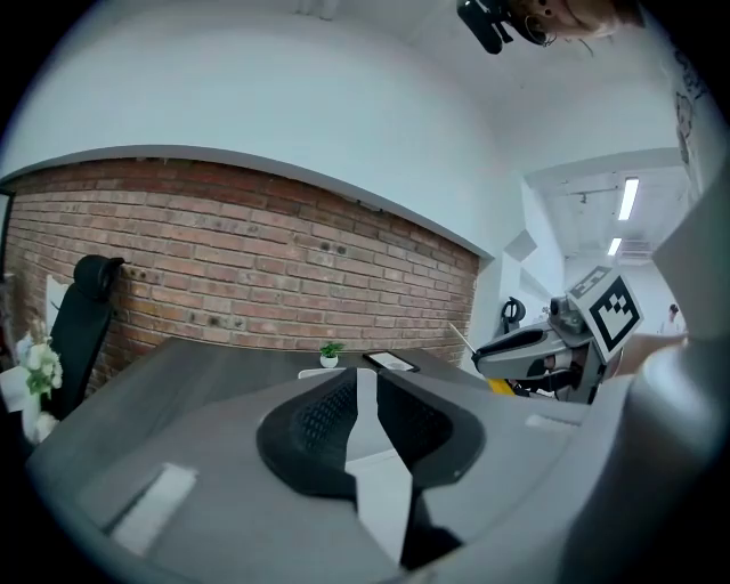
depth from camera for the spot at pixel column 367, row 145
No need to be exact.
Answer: Approximately 23 in
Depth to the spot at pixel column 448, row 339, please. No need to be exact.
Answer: Approximately 43 in
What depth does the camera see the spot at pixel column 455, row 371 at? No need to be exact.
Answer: Approximately 26 in
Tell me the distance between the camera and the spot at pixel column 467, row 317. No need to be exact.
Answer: Approximately 46 in
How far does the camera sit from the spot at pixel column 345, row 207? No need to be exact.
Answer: Approximately 28 in
